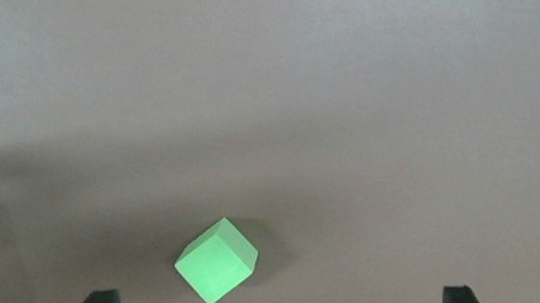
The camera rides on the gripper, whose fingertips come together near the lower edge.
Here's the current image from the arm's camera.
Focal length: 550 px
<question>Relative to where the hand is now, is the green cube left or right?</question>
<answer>left</answer>
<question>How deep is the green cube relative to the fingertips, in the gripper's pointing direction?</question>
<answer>roughly 0.400 metres</answer>
